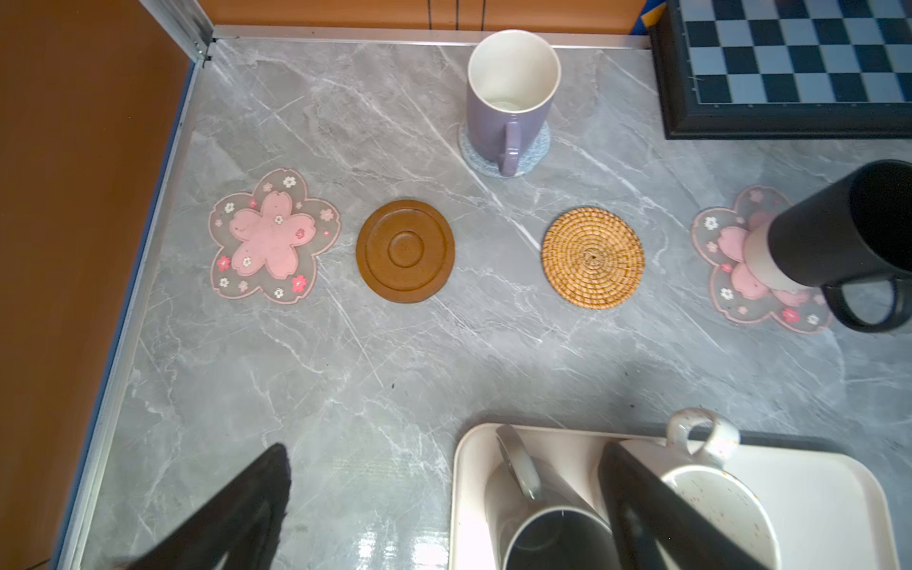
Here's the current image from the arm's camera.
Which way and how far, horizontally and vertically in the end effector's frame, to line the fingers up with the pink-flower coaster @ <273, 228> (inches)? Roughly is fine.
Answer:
Left 8 inches, down 1 inch
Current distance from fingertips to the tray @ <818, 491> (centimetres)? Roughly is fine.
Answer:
42 centimetres
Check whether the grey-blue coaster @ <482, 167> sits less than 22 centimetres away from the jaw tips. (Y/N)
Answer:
N
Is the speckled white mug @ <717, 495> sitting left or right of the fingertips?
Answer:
Right
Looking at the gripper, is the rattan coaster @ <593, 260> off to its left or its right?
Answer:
Right
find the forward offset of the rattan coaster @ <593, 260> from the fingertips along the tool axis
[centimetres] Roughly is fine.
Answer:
25 centimetres
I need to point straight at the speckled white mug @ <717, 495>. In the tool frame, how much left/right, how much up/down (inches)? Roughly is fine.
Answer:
Right 7 inches, down 5 inches
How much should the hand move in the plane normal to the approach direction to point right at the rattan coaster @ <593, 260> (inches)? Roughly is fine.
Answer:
Right 7 inches, down 2 inches
